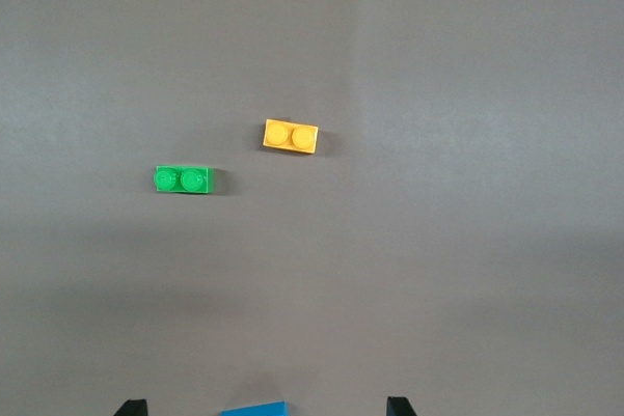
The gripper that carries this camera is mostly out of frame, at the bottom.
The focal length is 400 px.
TCP correction for the yellow block (metres; positive means right and down) = [0.004, -0.172]
Cam-frame fingertip up/down to face the green brick = up
required lateral move for the green brick = left
